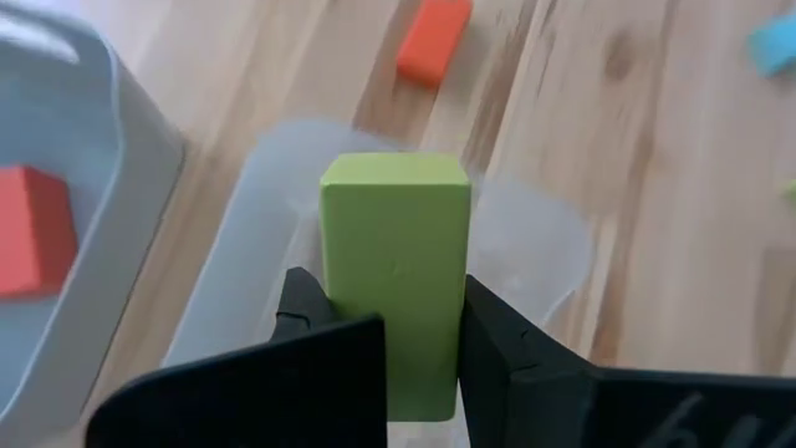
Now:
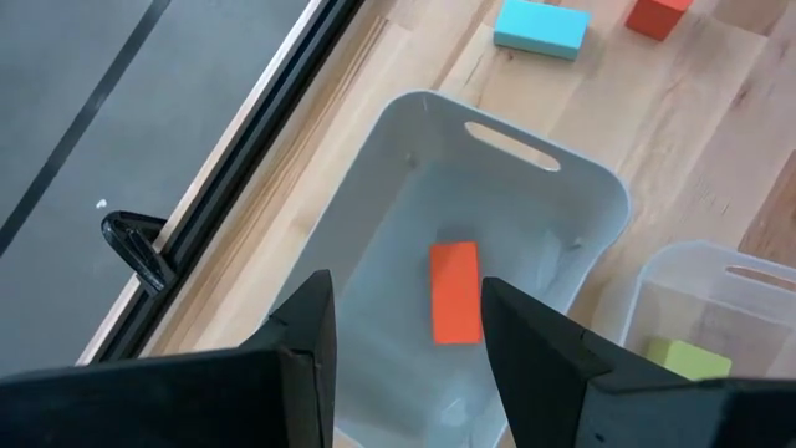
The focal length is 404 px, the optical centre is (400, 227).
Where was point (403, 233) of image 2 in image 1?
out of view
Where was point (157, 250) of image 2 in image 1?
out of view
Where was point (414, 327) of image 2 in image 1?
out of view
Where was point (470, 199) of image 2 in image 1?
[53, 129]
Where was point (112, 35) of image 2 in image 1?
out of view
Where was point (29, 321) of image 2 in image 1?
out of view
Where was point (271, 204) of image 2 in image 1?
out of view
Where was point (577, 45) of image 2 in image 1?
out of view
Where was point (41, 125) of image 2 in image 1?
out of view
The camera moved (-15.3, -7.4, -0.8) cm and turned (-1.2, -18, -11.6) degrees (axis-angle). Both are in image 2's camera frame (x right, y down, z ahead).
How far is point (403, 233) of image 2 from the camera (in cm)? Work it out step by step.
In image 1: out of view, so can't triangulate
Depth by eye ≈ 28.9 cm
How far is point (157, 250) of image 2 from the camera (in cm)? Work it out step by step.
In image 1: out of view, so can't triangulate
Depth by eye ≈ 31.1 cm
